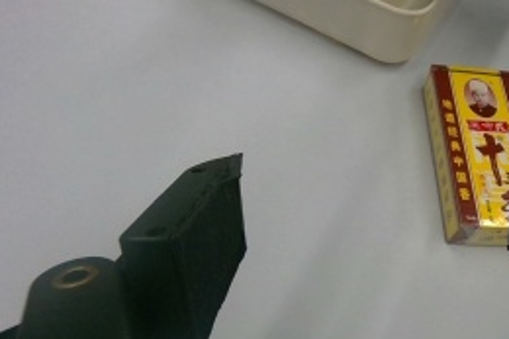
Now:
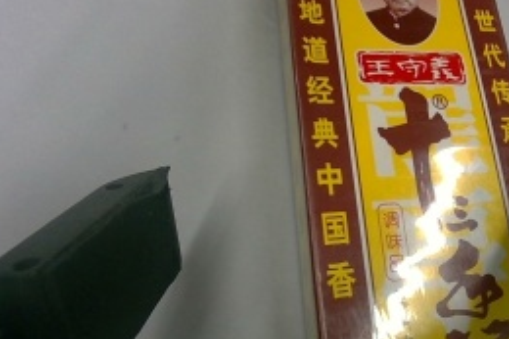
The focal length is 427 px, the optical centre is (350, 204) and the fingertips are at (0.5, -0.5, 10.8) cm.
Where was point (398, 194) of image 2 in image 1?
[484, 168]
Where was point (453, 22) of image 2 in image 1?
[504, 110]
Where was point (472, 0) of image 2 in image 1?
out of view
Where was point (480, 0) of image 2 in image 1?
out of view
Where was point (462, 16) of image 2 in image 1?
[508, 108]
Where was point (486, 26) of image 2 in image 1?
out of view
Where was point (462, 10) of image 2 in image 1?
[508, 106]
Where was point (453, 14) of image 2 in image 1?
[504, 107]
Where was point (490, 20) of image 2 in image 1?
out of view
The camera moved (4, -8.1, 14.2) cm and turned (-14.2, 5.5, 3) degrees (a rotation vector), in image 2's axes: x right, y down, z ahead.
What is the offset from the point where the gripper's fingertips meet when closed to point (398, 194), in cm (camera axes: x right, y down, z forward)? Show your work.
Same point in image 1: (484, 168)
Lens distortion: small
Corrected for the turn = (484, 168) rotated by (14.2, -5.5, -3) degrees = (441, 53)
Parallax in y = 53 − 194 = -141 px
Pixels from centre = 53 − 204 = -151 px
Depth = (focal length × move down − pixels from centre × move ahead) / parallax = (427 × (-8.1) − (-151) × 14.2) / (-141) = (-3458.7 − (-2144.2)) / (-141) = -1314.5 / (-141) = 9.3 cm
Right of the camera = (x − centre x) × depth / focal length = (398 − 350) × 9.3 / 427 = 1.0 cm
Down from the camera = (y − centre y) × depth / focal length = (194 − 204) × 9.3 / 427 = -0.2 cm
Offset = (right, down, depth) − fingertips = (1.0, -0.2, 9.3) − (0.5, -0.5, 10.8) = (0.5, 0.3, -1.5) cm
Between the fingers? yes
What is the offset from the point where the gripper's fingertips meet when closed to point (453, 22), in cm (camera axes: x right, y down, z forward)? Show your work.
Same point in image 1: (504, 110)
Lens distortion: small
Corrected for the turn = (504, 110) rotated by (14.2, -5.5, -3) degrees = (463, -13)
Parallax in y = -13 − 22 = -35 px
Pixels from centre = -13 − 204 = -217 px
Depth = (focal length × move down − pixels from centre × move ahead) / parallax = (427 × (-8.1) − (-217) × 14.2) / (-35) = (-3458.7 − (-3081.4)) / (-35) = -377.3 / (-35) = 10.8 cm
Right of the camera = (x − centre x) × depth / focal length = (453 − 350) × 10.8 / 427 = 2.6 cm
Down from the camera = (y − centre y) × depth / focal length = (22 − 204) × 10.8 / 427 = -4.6 cm
Offset = (right, down, depth) − fingertips = (2.6, -4.6, 10.8) − (0.5, -0.5, 10.8) = (2.1, -4.1, 0.0) cm
Between the fingers? no
